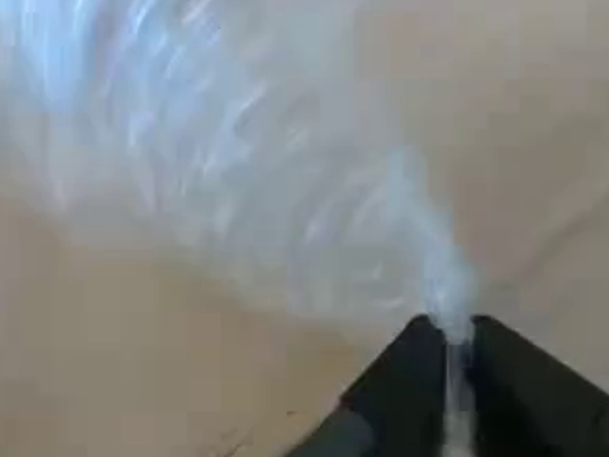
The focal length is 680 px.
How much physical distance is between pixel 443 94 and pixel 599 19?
45 millimetres

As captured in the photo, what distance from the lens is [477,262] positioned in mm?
164

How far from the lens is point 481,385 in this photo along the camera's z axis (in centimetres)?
8.7

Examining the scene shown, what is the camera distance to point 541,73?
0.163m

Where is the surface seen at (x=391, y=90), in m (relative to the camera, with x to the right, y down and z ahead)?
(0.022, -0.034, 0.162)

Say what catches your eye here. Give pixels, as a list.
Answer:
- bubble wrap (447, 308)

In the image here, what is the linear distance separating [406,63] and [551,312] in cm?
7.2

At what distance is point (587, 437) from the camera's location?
0.206ft

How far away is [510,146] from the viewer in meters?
0.163

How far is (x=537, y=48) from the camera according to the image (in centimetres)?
16.3

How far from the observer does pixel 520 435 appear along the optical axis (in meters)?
0.071

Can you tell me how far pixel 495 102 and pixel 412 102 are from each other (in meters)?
0.021

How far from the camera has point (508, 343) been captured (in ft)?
0.293

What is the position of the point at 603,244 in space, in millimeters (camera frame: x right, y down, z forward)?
(77, 4, 164)

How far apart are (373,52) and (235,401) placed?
0.090 meters
